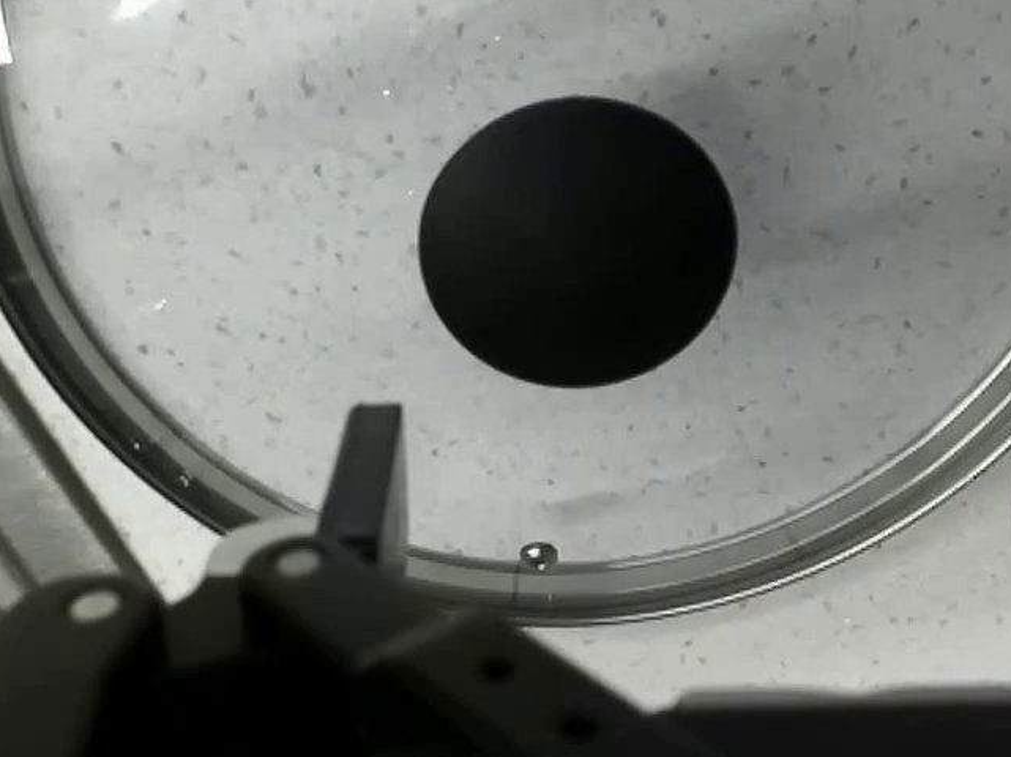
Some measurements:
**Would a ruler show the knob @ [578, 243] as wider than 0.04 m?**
Yes

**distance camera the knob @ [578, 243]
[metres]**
0.209 m

